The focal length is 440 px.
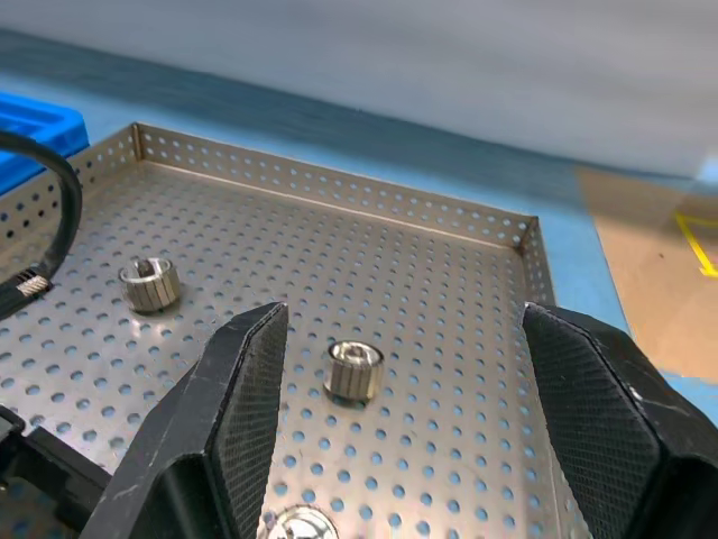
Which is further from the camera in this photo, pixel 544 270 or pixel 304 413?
pixel 544 270

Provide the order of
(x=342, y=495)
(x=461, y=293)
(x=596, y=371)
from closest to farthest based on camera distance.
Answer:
(x=596, y=371) → (x=342, y=495) → (x=461, y=293)

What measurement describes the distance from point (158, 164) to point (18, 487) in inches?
12.78

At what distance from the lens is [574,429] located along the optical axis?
3.15 inches

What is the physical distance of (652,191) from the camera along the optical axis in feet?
1.848

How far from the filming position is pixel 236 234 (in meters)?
0.374

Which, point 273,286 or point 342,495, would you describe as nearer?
point 342,495

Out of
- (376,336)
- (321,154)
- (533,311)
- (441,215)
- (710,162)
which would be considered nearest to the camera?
(533,311)

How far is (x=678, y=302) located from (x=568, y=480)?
0.391 metres

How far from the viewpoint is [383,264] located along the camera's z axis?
0.372m

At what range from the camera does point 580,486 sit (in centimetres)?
7.8

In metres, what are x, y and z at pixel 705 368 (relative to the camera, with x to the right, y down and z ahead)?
(0.263, 0.071, 0.326)

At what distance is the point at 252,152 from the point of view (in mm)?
417

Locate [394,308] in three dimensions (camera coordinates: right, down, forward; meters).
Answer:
(0.030, 0.027, 0.332)

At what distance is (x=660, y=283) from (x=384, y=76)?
417 mm

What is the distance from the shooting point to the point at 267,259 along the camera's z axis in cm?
35.3

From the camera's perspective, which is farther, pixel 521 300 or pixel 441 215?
pixel 441 215

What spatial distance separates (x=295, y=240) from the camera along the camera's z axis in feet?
1.250

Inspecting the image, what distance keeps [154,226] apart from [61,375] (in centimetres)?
15.2

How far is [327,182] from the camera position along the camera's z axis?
0.426 m

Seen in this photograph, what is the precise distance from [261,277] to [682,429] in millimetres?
300

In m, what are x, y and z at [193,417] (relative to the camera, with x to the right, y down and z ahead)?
(-0.023, 0.021, 0.063)

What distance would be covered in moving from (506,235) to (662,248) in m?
0.177
